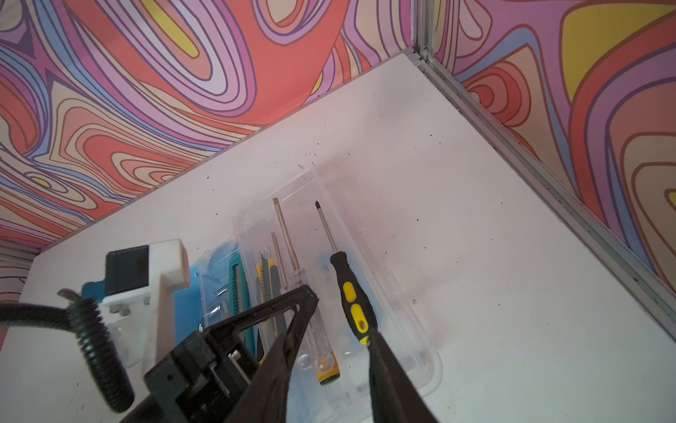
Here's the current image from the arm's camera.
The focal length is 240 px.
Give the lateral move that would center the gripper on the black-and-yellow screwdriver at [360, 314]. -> Should be 3.4 centimetres right.
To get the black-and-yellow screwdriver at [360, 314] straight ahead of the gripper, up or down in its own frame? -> Move down.
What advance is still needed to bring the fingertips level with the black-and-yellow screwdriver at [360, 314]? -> Estimated 8.6 centimetres.
